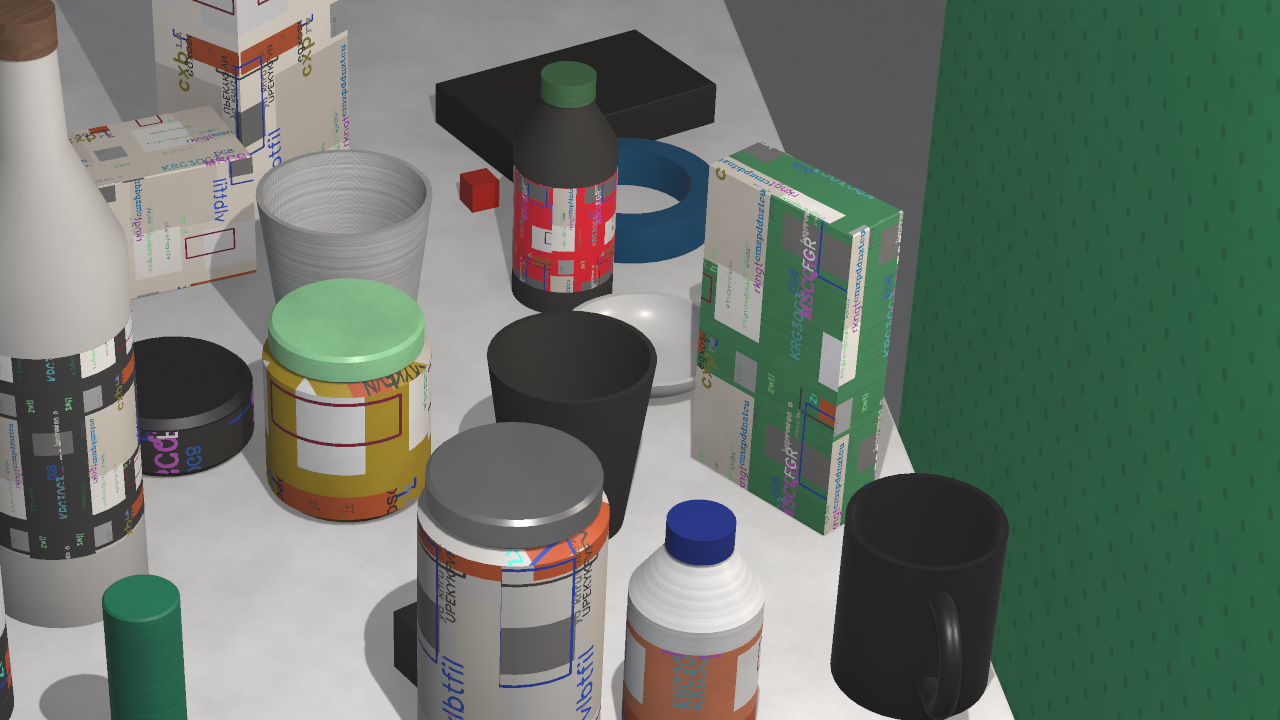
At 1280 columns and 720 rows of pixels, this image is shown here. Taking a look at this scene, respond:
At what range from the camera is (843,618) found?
126.8 cm

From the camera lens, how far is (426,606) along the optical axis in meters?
1.189

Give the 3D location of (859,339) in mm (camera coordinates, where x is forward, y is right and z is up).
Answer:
(1331, 105, 10)

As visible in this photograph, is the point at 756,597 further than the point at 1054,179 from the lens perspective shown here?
No

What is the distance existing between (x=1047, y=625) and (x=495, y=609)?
1223mm

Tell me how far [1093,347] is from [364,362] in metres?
0.962

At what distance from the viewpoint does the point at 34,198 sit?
1.191 metres

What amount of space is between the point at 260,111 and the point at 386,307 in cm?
26.8

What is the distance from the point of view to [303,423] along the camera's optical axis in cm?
134.3

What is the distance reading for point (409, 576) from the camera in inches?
52.89

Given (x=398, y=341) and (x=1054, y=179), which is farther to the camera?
(x=1054, y=179)

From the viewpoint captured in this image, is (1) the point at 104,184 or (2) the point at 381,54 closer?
(1) the point at 104,184

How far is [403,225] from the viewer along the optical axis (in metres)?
1.410

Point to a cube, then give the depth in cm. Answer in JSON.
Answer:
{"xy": [479, 190], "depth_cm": 163.3}

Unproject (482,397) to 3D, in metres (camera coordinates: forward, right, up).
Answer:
(1.476, -0.084, -0.020)

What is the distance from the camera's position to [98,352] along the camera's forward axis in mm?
1230

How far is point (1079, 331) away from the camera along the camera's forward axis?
2190 millimetres

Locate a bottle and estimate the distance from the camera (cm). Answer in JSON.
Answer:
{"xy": [693, 623], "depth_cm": 118.0}

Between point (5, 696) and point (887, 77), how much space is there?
2677 mm
